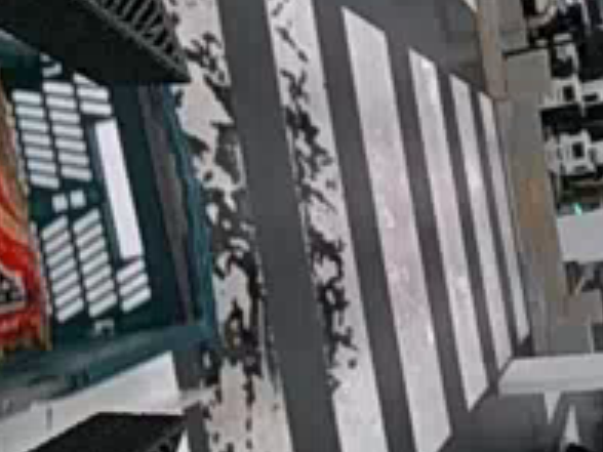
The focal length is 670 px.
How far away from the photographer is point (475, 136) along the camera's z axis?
5.204 m

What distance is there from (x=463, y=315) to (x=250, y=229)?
2341 mm

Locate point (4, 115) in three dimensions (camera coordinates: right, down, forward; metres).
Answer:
(-0.181, -0.068, 0.455)

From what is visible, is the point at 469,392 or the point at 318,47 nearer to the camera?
the point at 318,47

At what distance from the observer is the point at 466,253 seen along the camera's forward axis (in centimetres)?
441.2

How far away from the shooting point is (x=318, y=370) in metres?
2.400

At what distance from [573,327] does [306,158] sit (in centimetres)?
553.0

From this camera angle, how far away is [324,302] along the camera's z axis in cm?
253.2

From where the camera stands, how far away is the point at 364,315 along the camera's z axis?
9.269 ft

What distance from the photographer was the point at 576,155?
27.626ft

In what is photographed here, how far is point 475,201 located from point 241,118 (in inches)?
119.49

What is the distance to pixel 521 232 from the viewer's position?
642.0 cm

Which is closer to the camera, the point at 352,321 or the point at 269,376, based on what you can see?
the point at 269,376

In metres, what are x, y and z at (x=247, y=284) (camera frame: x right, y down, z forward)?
(-0.157, 0.181, 2.108)

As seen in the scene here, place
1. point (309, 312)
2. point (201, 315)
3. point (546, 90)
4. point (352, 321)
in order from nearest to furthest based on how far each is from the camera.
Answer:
point (201, 315)
point (309, 312)
point (352, 321)
point (546, 90)

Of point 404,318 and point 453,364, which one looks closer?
point 404,318

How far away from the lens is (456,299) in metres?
4.048

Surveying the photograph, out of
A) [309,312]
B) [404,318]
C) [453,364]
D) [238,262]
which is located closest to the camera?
[238,262]

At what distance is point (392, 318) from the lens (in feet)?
10.157

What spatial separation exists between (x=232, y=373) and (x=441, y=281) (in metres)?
2.144

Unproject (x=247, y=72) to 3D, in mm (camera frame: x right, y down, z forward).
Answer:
(-170, -514, 2319)

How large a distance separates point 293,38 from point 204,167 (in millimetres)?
891

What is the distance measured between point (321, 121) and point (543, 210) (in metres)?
5.117
